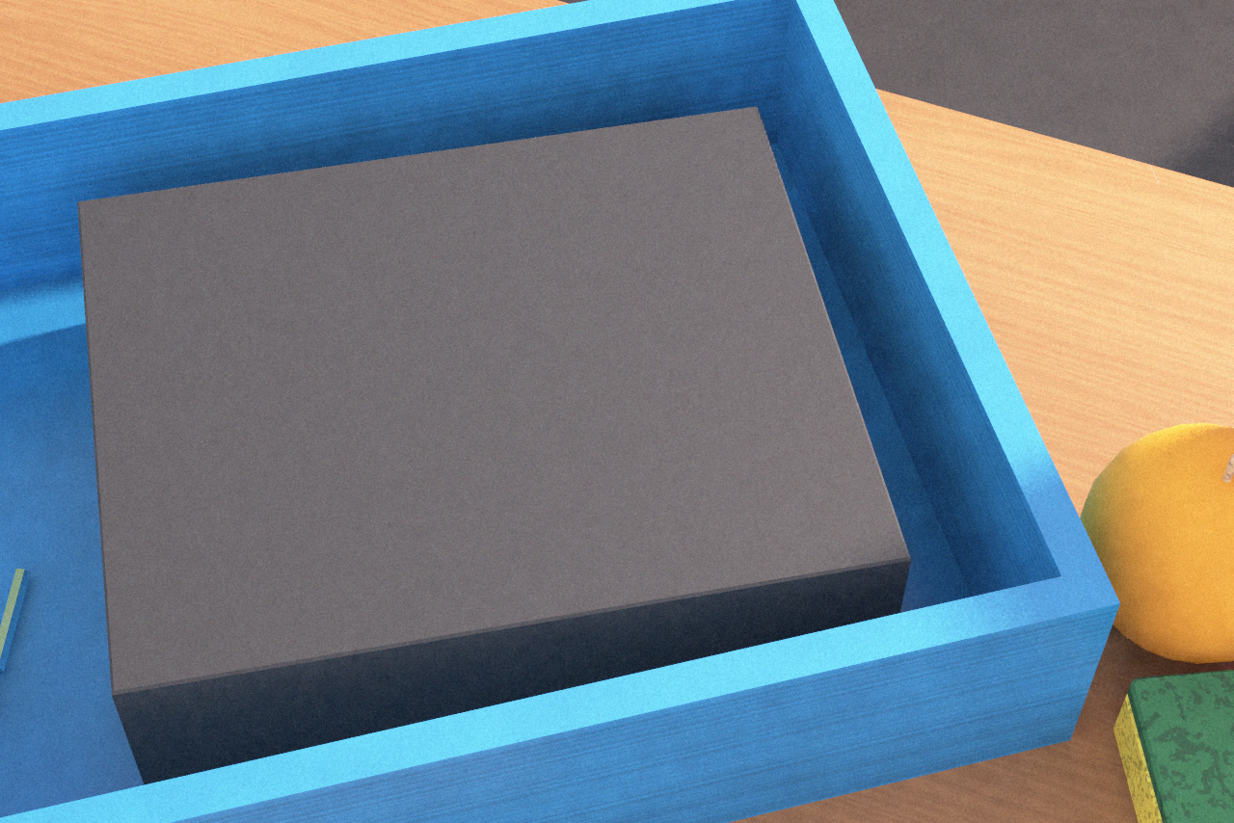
**How far apart are the box at (465,435) and pixel (961,572) in real space, point to point?**
16.0 cm

**For this image, is the box at (465,435) less than 43 cm away from the camera?**
no

**Pixel (961,572) is how far from the camera?**
65.6 cm

**Would pixel (522,543) be farther from the viewpoint than pixel (1047,370)?**
no

**So how far away from us is pixel (902,586) in this picture?**
60.3 cm

**Check which of pixel (65,2) and pixel (620,820) is farther from the camera.**
pixel (65,2)

